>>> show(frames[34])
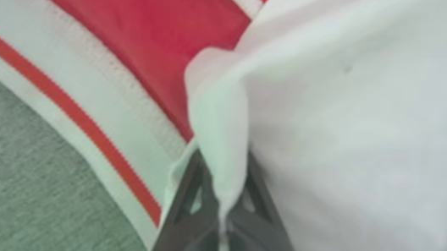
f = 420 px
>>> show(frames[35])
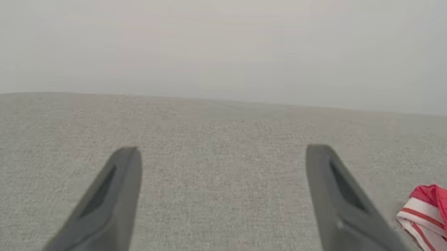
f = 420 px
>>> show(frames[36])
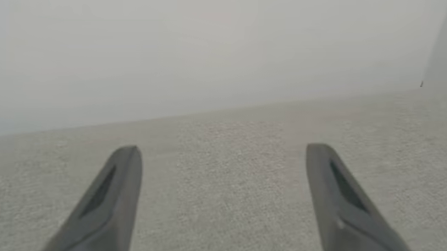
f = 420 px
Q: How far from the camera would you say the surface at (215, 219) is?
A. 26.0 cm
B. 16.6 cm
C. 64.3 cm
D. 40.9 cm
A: A.
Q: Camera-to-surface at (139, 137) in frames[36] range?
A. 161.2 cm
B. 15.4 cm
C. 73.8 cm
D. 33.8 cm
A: D.
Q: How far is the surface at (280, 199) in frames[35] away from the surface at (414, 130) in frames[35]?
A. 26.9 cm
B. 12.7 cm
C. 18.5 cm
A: C.
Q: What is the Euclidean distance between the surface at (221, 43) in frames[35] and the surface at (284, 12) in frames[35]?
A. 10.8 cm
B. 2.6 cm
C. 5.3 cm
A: A.
